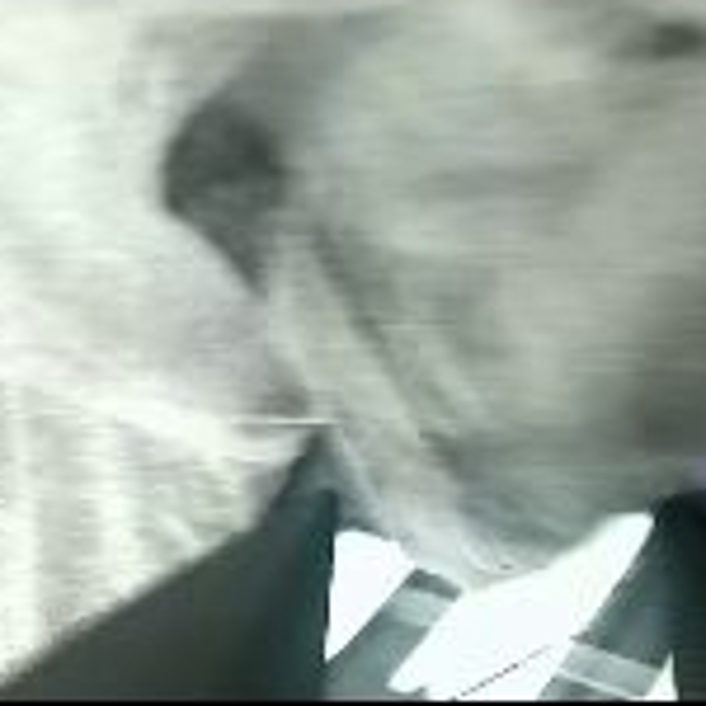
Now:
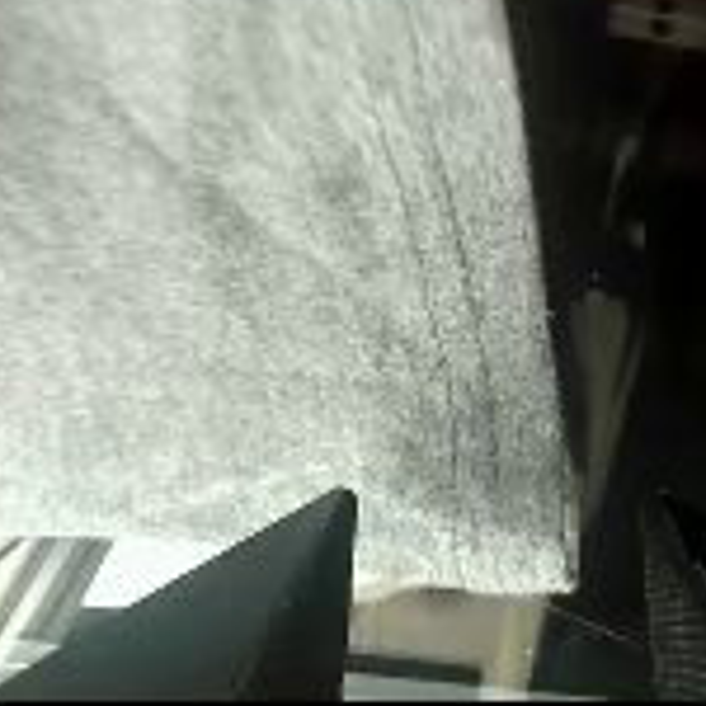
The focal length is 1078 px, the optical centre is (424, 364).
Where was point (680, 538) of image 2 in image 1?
on the gripper
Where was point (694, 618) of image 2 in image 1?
on the gripper
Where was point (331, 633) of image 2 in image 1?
on the gripper
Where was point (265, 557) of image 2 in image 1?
on the gripper
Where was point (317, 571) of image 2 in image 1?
on the gripper
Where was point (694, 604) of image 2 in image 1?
on the gripper
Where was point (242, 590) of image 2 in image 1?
on the gripper
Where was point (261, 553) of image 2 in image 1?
on the gripper
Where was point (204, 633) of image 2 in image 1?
on the gripper
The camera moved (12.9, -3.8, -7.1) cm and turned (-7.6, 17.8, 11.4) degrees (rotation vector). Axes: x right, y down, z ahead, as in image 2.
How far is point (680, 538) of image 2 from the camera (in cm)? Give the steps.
Same point in image 1: it moves with the camera, so can't triangulate
Depth by eye ≈ 14.8 cm
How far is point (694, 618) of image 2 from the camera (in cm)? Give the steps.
Same point in image 1: it moves with the camera, so can't triangulate
Depth by eye ≈ 14.4 cm
